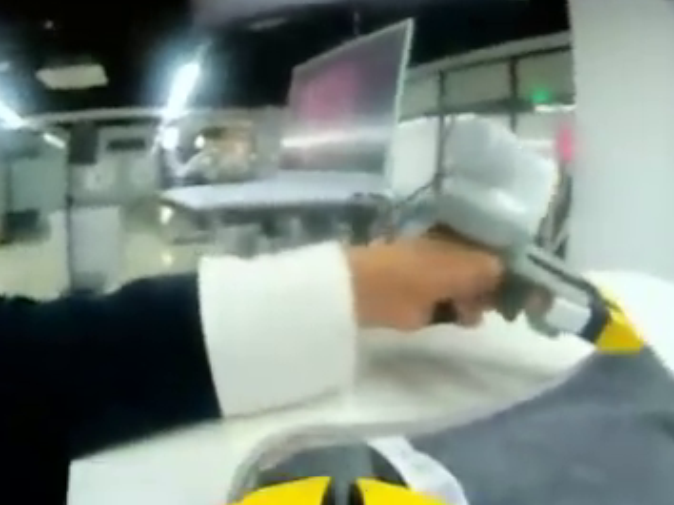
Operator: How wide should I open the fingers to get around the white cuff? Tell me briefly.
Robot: Around 83 mm, I'd say.
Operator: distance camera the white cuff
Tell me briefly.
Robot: Around 217 mm.
